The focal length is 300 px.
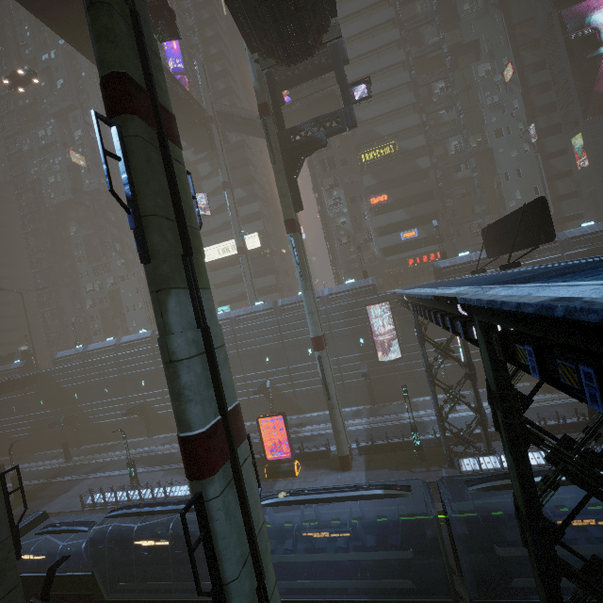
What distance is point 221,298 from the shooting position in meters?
50.6

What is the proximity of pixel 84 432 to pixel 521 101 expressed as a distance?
76.6 meters

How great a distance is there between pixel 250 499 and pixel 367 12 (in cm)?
5797

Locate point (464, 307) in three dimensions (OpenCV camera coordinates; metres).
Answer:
(4.43, 0.17, 8.22)

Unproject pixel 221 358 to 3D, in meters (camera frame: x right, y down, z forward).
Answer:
(-2.32, 1.66, 8.80)

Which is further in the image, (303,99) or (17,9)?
(17,9)

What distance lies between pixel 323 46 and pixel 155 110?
2162 cm

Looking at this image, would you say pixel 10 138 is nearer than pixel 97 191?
No

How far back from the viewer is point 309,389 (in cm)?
3569

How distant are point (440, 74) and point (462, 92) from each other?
15.9ft

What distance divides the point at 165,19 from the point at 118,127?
2358cm

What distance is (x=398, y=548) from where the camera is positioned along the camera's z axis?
1099cm

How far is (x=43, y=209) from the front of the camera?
61875 millimetres

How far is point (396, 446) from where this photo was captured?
2341 cm

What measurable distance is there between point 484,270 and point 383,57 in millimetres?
38979

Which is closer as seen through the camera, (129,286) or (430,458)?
(430,458)

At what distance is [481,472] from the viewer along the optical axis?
60.3 ft

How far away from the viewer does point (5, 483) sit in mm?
11898

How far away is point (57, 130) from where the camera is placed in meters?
56.6

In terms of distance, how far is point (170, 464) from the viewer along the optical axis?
30719 millimetres

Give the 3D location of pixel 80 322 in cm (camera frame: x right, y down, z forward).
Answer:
(-4459, 428, 6084)

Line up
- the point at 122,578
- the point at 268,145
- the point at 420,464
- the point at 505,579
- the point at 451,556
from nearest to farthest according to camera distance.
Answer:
the point at 505,579
the point at 122,578
the point at 451,556
the point at 420,464
the point at 268,145

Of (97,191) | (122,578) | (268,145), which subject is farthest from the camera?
(97,191)
